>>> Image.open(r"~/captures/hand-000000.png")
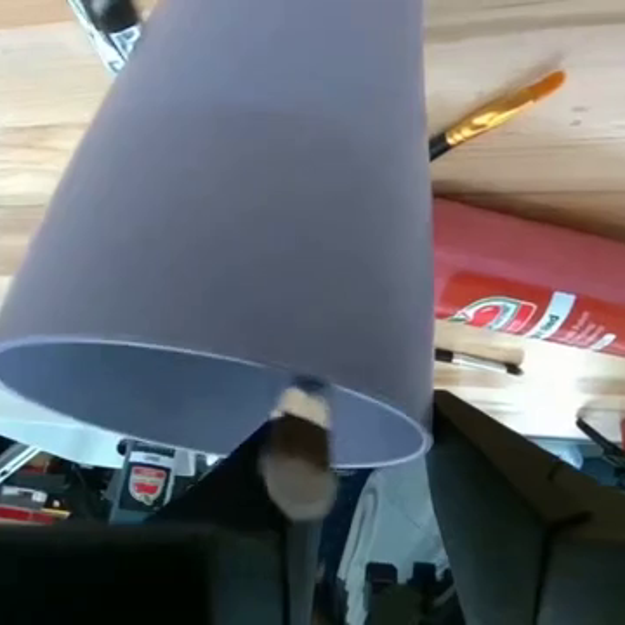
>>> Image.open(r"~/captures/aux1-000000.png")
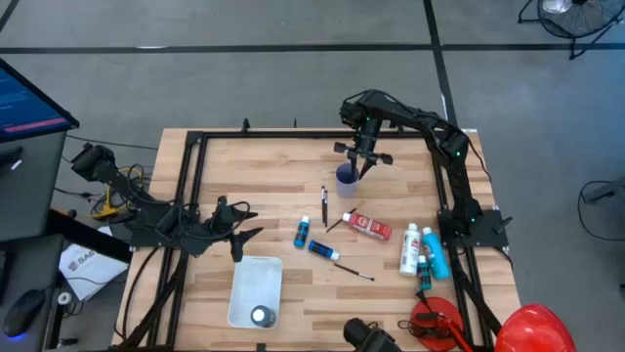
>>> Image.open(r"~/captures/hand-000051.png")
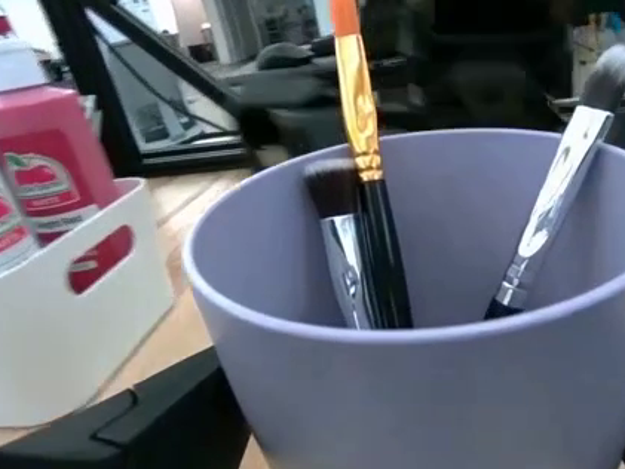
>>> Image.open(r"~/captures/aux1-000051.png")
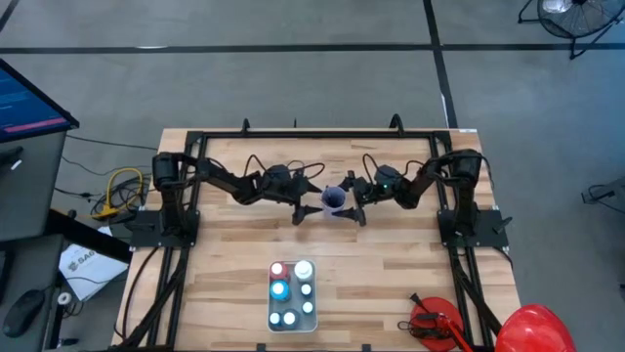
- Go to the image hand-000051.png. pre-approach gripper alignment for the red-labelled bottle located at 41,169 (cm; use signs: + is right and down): [-18.6, -1.8]
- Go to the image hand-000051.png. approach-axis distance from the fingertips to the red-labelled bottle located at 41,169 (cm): 15.3
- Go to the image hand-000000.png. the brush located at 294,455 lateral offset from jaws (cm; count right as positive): -1.4
